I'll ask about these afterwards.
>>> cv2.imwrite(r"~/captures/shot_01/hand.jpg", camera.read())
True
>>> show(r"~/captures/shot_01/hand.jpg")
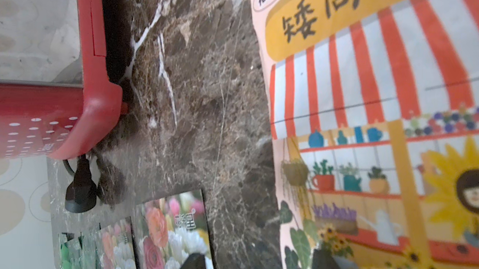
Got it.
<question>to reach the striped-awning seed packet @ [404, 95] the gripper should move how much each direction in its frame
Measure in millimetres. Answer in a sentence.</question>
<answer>The move is 43 mm to the right, 62 mm up and 7 mm forward.</answer>
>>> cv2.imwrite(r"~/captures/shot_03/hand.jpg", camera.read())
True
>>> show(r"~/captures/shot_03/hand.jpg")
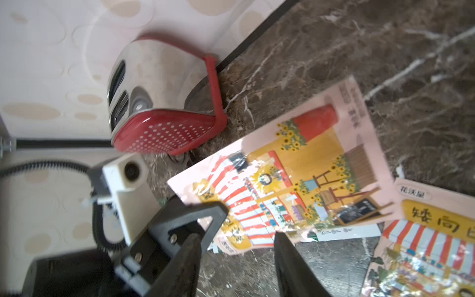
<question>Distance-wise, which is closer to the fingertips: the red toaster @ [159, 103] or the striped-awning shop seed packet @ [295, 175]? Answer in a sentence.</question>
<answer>The striped-awning shop seed packet is nearest.</answer>
